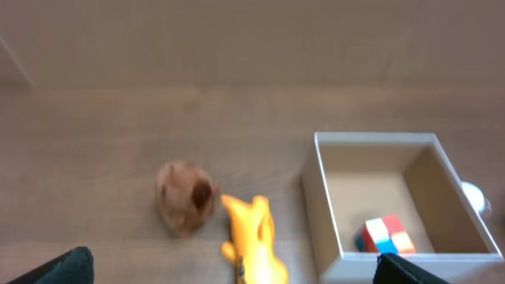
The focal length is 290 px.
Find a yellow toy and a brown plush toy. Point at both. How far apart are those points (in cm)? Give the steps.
Yellow toy: at (262, 270), depth ≈ 35.2 cm
Brown plush toy: at (187, 190), depth ≈ 37.2 cm
Offset in the image plane ≈ 13.5 cm
Depth offset = 37.2 − 35.2 = 2.0 cm
Distance = √(offset in the image plane² + depth offset²) = √(13.5² + 2.0²) = 13.6 cm
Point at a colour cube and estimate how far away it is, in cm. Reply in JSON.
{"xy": [383, 238], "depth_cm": 38.8}
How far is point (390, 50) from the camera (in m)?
0.610
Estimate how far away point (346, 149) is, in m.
0.452
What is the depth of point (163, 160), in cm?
53.1
